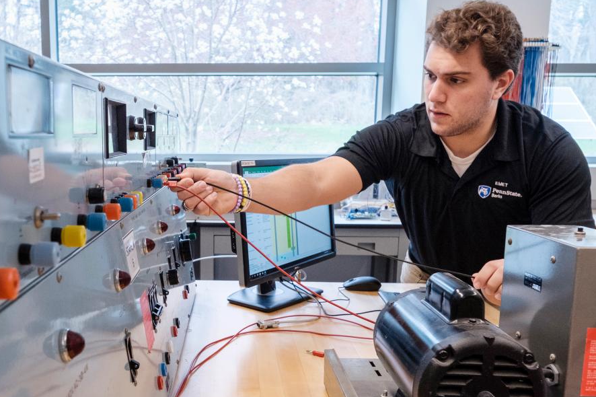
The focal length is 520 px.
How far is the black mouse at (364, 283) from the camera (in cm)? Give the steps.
Edges: (342, 284), (381, 284)
Actual size ≈ 12.8 cm
Apparent size = 381 - 342 = 39 px
Distance = focal length * actual size / apparent size = 520 * 12.8 / 39 = 170.7 cm
